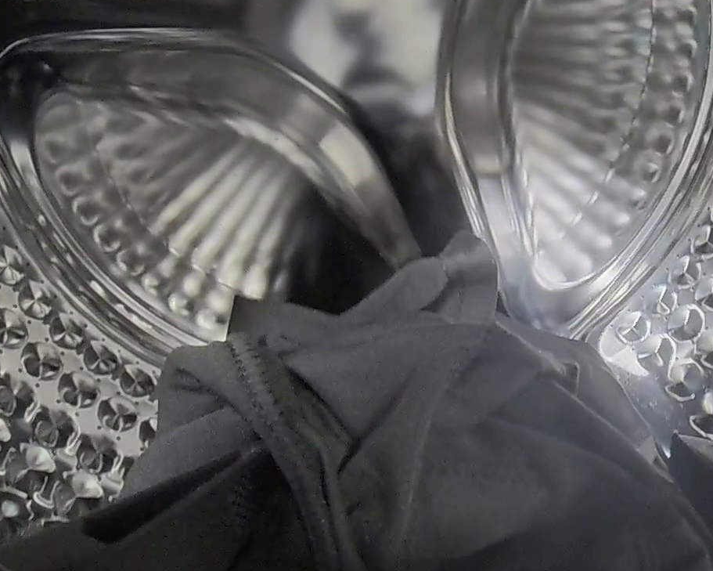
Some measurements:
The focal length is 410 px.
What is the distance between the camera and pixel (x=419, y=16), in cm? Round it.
In this image, the depth of pixel (x=419, y=16) is roughly 17 cm.
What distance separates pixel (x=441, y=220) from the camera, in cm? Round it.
Pixel (x=441, y=220) lies at roughly 22 cm from the camera.
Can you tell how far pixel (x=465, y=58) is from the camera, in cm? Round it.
The estimated depth of pixel (x=465, y=58) from the camera is 18 cm.
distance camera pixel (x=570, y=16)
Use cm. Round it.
From where the picture was taken, pixel (x=570, y=16) is about 17 cm away.
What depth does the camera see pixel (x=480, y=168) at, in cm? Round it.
The distance between the camera and pixel (x=480, y=168) comes out to 21 cm.
